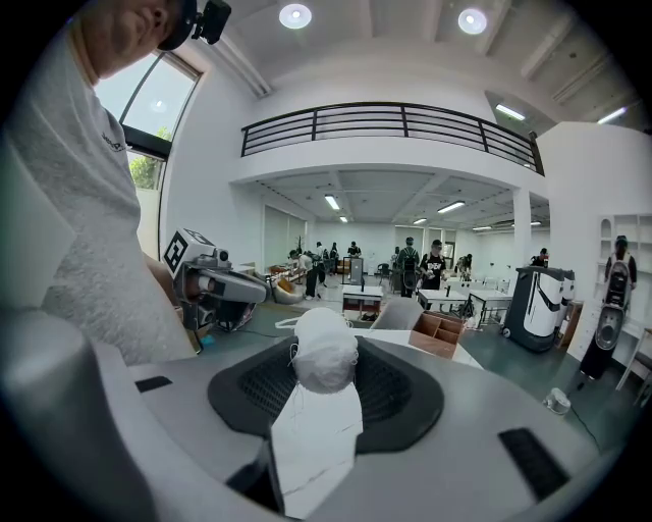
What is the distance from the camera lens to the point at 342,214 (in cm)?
504.4

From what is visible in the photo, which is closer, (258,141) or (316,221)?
(258,141)

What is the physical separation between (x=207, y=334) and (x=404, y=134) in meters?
3.973

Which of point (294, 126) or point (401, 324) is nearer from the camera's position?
point (401, 324)

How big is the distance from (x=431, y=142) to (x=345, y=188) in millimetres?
2171

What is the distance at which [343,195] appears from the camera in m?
3.954

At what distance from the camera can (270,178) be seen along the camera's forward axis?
3.046 meters

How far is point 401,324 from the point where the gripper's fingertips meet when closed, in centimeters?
114.1

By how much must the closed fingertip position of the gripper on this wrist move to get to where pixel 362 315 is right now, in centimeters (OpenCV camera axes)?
(63.1, 91.6, 255.5)

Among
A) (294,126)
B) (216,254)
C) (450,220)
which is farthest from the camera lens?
(450,220)

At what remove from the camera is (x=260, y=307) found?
254.0 cm

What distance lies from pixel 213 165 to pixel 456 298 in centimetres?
446.9

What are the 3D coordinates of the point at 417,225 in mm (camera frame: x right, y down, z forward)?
(3233, -1302, 5036)

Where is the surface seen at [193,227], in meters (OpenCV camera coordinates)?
(-2.060, -0.521, 1.893)

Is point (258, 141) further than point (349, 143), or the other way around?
point (258, 141)

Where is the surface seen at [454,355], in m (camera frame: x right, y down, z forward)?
(0.510, 0.374, 0.455)

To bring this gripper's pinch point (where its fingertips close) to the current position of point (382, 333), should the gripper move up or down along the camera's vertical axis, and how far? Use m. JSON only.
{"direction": "down", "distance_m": 0.288}

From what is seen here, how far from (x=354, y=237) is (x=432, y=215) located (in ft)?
9.380

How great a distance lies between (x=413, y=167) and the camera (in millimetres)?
1843

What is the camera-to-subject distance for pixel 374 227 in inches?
202.90

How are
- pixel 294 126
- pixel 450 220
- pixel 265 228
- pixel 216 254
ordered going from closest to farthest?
pixel 216 254
pixel 294 126
pixel 265 228
pixel 450 220

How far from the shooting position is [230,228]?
2.665 metres

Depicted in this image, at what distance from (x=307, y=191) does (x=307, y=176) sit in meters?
0.878

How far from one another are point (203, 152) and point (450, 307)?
4.854 meters

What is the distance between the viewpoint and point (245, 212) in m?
3.010

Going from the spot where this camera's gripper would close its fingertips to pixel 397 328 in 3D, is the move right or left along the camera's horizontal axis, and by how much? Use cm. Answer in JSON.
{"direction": "right", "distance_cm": 52.0}

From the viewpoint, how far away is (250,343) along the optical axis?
1.559 meters
